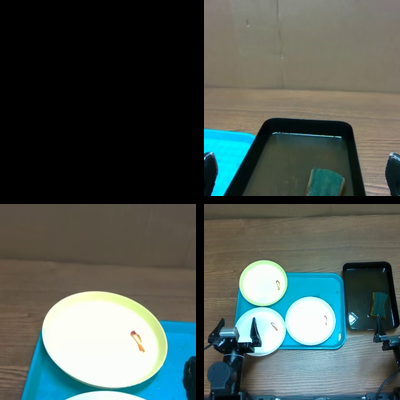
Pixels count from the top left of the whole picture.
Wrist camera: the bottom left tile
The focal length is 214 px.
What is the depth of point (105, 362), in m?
0.298
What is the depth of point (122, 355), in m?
0.310
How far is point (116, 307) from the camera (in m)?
0.376
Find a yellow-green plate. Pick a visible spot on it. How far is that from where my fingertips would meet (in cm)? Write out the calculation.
Where the fingertips would meet: pixel (79, 365), depth ≈ 9.5 cm
Yellow-green plate: pixel (96, 345), depth ≈ 32.4 cm
Forward = object depth − fingertip depth = 32.4 − 9.5 = 22.9 cm
Right of the fingertips ≈ 2.4 cm
Down from the fingertips ≈ 5.1 cm
Straight-line distance = √(forward² + right² + down²) = √(22.9² + 2.4² + 5.1²) = 23.6 cm
